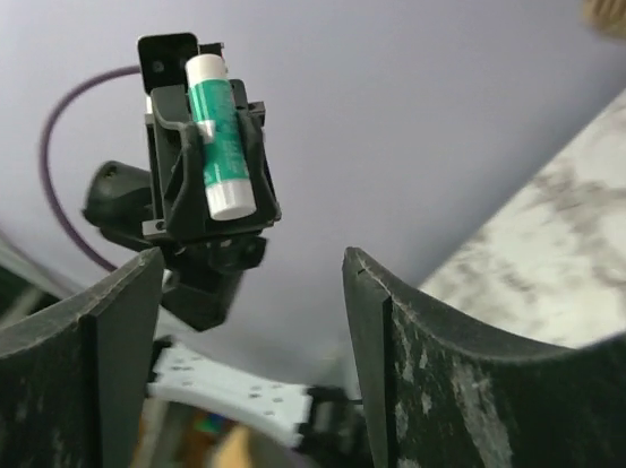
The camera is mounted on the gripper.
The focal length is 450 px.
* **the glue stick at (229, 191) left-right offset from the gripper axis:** 0.4 inches left
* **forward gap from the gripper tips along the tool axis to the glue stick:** 1.5 inches
